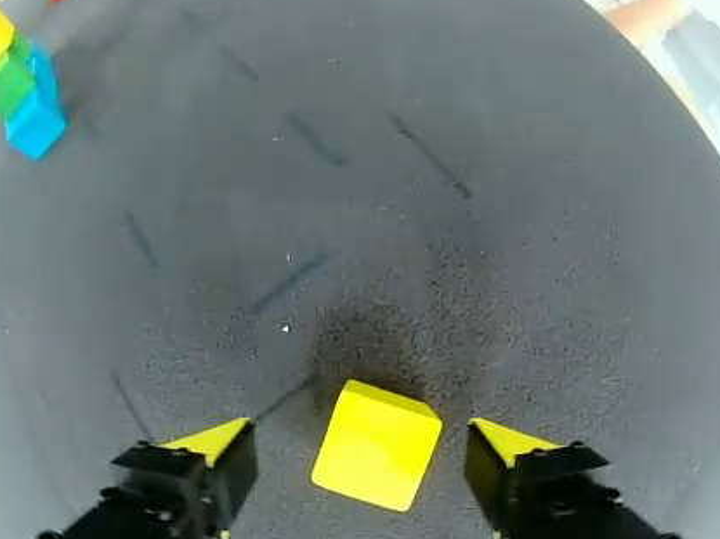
<question>how far away is the yellow cube at (x=377, y=446) from the camera in this shot
[A] 16 centimetres
[B] 9 centimetres</question>
<answer>B</answer>
<question>Quick one: depth of pixel (x=623, y=342)?
[A] 7 centimetres
[B] 12 centimetres</question>
<answer>B</answer>
<question>I'm trying to figure out if pixel (x=273, y=45) or pixel (x=70, y=371) is closer to the camera. Which?
[A] pixel (x=70, y=371)
[B] pixel (x=273, y=45)</question>
<answer>A</answer>
<question>What's the 3D distance the yellow cube at (x=377, y=446) to pixel (x=70, y=371)?
[A] 15 centimetres
[B] 9 centimetres</question>
<answer>A</answer>
<question>Give the depth of pixel (x=675, y=252) relative to the camera.
[A] 6 centimetres
[B] 13 centimetres</question>
<answer>B</answer>
<question>Along the viewing direction, how far away is pixel (x=181, y=292)?
[A] 52 centimetres
[B] 21 centimetres
[C] 33 centimetres
[D] 13 centimetres</question>
<answer>D</answer>
